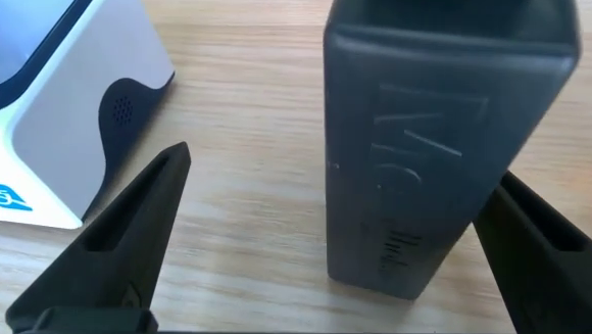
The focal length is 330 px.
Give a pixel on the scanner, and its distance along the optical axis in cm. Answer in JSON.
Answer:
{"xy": [42, 103], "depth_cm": 11.9}

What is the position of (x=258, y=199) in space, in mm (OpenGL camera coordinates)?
(-16, -15, -149)

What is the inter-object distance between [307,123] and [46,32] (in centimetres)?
12.1

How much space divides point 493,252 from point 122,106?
0.531ft

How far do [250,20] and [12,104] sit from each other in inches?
6.39

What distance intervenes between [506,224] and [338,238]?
0.148 feet

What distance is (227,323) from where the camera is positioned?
4.72 inches

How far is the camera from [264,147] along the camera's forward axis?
0.167m

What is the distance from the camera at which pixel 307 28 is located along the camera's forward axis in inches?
8.85

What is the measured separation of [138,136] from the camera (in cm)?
17.9

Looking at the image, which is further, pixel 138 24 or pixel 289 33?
pixel 289 33

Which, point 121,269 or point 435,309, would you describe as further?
point 435,309

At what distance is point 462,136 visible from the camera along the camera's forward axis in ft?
0.181

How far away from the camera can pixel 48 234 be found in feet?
0.484

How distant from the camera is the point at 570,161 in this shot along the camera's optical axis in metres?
0.147

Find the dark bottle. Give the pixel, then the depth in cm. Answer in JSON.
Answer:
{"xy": [443, 156], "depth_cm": 6.0}

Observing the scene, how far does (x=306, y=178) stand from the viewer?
0.154 meters

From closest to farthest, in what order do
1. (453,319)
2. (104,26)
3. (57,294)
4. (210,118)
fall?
(57,294) < (453,319) < (104,26) < (210,118)

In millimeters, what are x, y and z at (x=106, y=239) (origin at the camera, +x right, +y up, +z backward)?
(-45, -17, -80)
